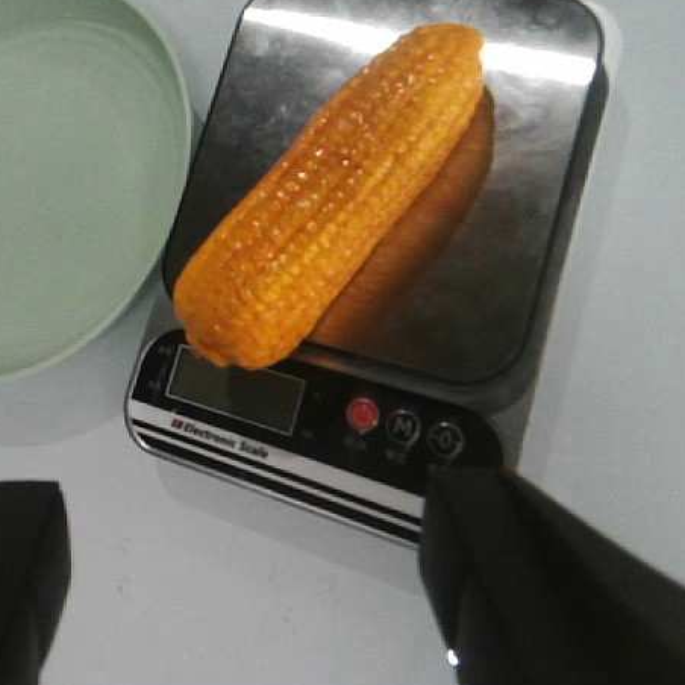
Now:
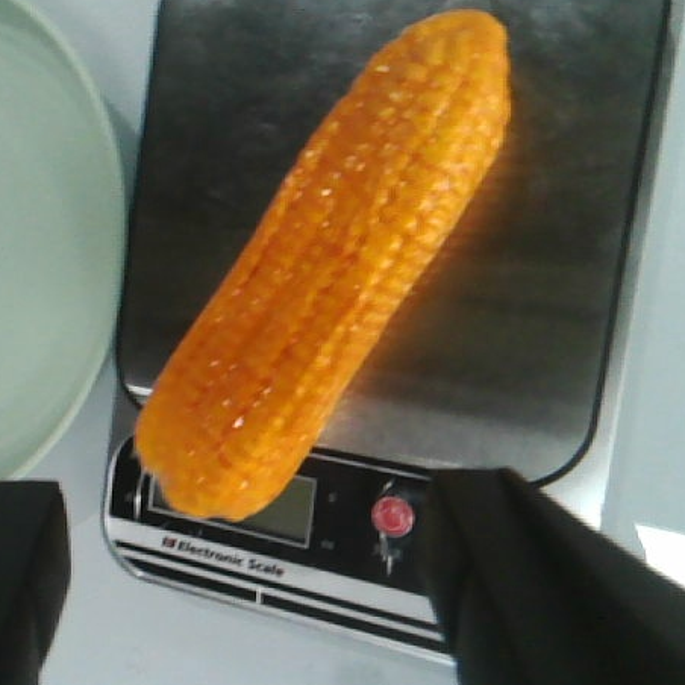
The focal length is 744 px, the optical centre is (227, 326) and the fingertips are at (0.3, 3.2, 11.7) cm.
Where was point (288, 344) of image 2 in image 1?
[303, 222]
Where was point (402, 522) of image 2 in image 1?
[369, 417]
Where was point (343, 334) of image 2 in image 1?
[344, 219]
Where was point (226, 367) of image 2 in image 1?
[254, 235]
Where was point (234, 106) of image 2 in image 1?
[284, 87]
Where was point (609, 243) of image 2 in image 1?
[549, 204]
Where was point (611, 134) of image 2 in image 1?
[556, 128]
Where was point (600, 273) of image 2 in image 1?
[541, 225]
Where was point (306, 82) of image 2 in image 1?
[340, 75]
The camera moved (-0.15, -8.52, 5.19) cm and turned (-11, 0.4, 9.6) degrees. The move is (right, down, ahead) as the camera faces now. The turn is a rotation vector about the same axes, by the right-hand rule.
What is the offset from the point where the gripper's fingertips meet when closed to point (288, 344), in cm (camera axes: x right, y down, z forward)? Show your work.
Same point in image 1: (303, 222)
Lens distortion: small
Without the rotation = (303, 222) rotated by (11, -0.4, -9.6) degrees = (270, 60)
Shift in y = 60 - 344 = -284 px
Pixels from centre = 60 - 326 = -266 px
Depth = (focal length * move down - pixels from centre * move ahead) / shift = (744 * (-8.52) - (-266) * 5.19) / (-284) = (-6338.88 - (-1380.54)) / (-284) = -4958.34 / (-284) = 17.5 cm
Right of the camera = (x - centre x) * depth / focal length = (288 - 227) * 17.5 / 744 = 1.4 cm
Down from the camera = (y - centre y) * depth / focal length = (344 - 326) * 17.5 / 744 = 0.4 cm
From the fingertips = (right, down, depth) - fingertips = (1.4, 0.4, 17.5) - (0.3, 3.2, 11.7) = (1.1, -2.8, 5.8) cm
Would the fingertips close on that exact spot? no
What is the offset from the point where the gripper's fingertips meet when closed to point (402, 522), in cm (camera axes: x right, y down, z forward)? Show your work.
Same point in image 1: (369, 417)
Lens distortion: small
Without the rotation = (369, 417) rotated by (11, -0.4, -9.6) degrees = (365, 250)
Shift in y = 250 - 522 = -272 px
Pixels from centre = 250 - 326 = -76 px
Depth = (focal length * move down - pixels from centre * move ahead) / shift = (744 * (-8.52) - (-76) * 5.19) / (-272) = (-6338.88 - (-394.44)) / (-272) = -5944.44 / (-272) = 21.9 cm
Right of the camera = (x - centre x) * depth / focal length = (402 - 227) * 21.9 / 744 = 5.2 cm
Down from the camera = (y - centre y) * depth / focal length = (522 - 326) * 21.9 / 744 = 5.8 cm
From the fingertips = (right, down, depth) - fingertips = (5.2, 5.8, 21.9) - (0.3, 3.2, 11.7) = (4.9, 2.6, 10.2) cm
Would the fingertips close on that exact spot? no
